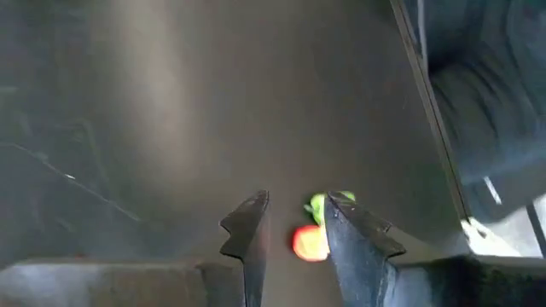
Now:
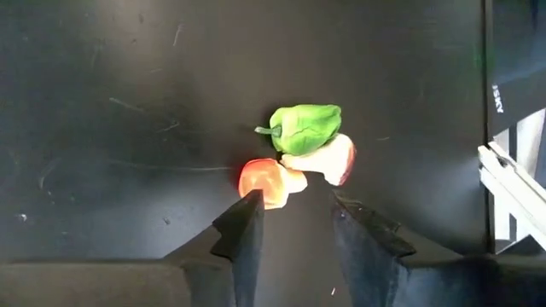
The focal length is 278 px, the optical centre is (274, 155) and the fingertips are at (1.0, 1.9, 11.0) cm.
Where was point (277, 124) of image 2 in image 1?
[316, 203]
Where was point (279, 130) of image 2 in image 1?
[317, 207]
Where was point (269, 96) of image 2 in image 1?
[308, 188]
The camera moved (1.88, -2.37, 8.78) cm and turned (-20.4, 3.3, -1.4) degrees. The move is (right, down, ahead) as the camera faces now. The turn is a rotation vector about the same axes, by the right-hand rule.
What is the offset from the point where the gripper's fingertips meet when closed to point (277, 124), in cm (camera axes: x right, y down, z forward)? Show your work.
Match in image 1: (316, 203)
Lens distortion: small
With the camera's turn undone = (316, 203) rotated by (20.4, -3.3, 1.4) degrees = (300, 104)
Parallax in x = 300 - 277 = 23 px
Pixels from centre = 300 - 274 = 26 px
Depth = (focal length * move right - pixels from centre * move ahead) / parallax = (278 * 1.88 - 26 * 8.78) / 23 = (522.64 - 228.28) / 23 = 294.36 / 23 = 12.8 cm
Right of the camera = (x - centre x) * depth / focal length = (277 - 274) * 12.8 / 278 = 0.1 cm
Down from the camera = (y - centre y) * depth / focal length = (124 - 155) * 12.8 / 278 = -1.4 cm
From the fingertips = (right, down, depth) - fingertips = (0.1, -1.4, 12.8) - (1.0, 1.9, 11.0) = (-0.9, -3.3, 1.8) cm
Between the fingers? no
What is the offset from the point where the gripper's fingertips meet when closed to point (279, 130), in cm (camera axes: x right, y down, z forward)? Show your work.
Match in image 1: (317, 207)
Lens distortion: small
With the camera's turn undone = (317, 207) rotated by (20.4, -3.3, 1.4) degrees = (300, 108)
Parallax in y = 108 - 130 = -22 px
Pixels from centre = 108 - 155 = -47 px
Depth = (focal length * move down - pixels from centre * move ahead) / parallax = (278 * (-2.37) - (-47) * 8.78) / (-22) = (-658.86 - (-412.66)) / (-22) = -246.2 / (-22) = 11.2 cm
Right of the camera = (x - centre x) * depth / focal length = (279 - 274) * 11.2 / 278 = 0.2 cm
Down from the camera = (y - centre y) * depth / focal length = (130 - 155) * 11.2 / 278 = -1.0 cm
From the fingertips = (right, down, depth) - fingertips = (0.2, -1.0, 11.2) - (1.0, 1.9, 11.0) = (-0.8, -2.9, 0.2) cm
Between the fingers? no
